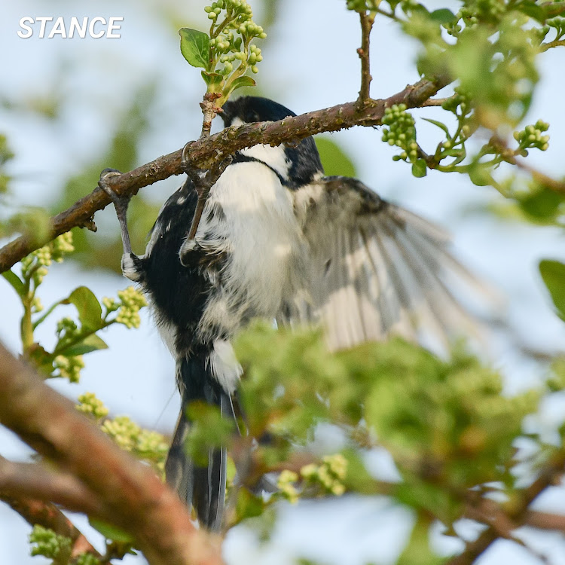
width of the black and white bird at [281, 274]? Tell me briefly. Somewhere near 7.8 centimeters.
